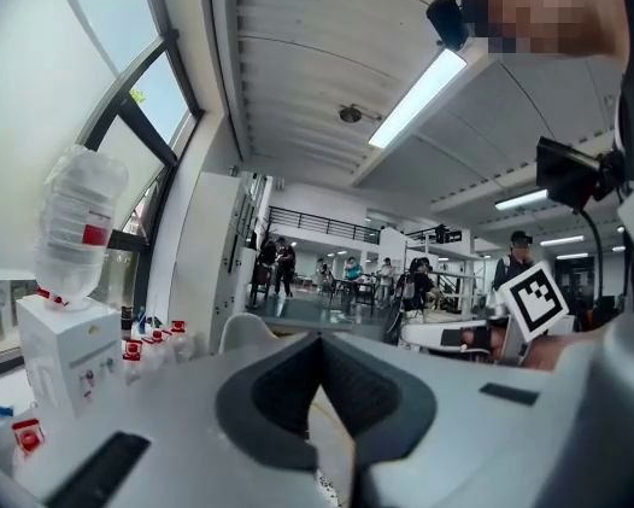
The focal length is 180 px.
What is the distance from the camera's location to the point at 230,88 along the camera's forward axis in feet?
4.154

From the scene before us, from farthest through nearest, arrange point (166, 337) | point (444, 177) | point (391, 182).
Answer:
point (391, 182) > point (444, 177) > point (166, 337)

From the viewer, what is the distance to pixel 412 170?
8.077 feet

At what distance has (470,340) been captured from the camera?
0.155 m

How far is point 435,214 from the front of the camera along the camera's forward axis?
3.372 m

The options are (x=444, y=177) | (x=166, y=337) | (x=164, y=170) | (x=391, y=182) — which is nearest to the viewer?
(x=166, y=337)

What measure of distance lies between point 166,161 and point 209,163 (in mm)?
425

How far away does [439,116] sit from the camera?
138.1 centimetres

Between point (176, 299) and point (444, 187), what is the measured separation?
4.031 m

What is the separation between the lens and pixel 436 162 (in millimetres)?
2123

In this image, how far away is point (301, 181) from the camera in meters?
2.897

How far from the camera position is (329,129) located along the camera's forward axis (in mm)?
1965

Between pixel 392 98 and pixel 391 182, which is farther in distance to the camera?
pixel 391 182

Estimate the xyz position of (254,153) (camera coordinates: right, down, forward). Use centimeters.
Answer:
(-103.2, -163.4, 266.9)

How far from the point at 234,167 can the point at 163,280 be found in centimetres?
122.0

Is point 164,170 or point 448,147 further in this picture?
point 448,147

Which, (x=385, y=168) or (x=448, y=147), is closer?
(x=448, y=147)

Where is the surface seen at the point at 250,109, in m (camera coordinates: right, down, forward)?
(-0.807, -1.696, 1.722)

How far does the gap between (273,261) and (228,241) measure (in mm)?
1828

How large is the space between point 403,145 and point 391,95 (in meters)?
0.777

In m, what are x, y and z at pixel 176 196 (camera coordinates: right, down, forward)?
(-1.278, -0.508, 1.379)

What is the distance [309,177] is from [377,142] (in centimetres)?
141.9

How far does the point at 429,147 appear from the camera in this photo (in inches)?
74.41
